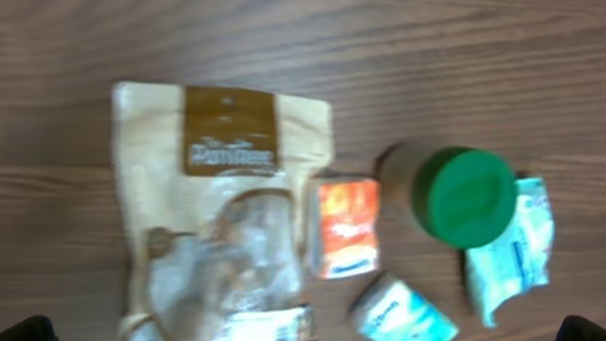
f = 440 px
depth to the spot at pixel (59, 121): 29.3 cm
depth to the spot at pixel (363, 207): 32.5 cm
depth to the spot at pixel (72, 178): 29.9 cm
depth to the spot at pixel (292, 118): 32.1 cm
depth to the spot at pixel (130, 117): 29.6 cm
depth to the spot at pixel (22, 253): 29.6 cm
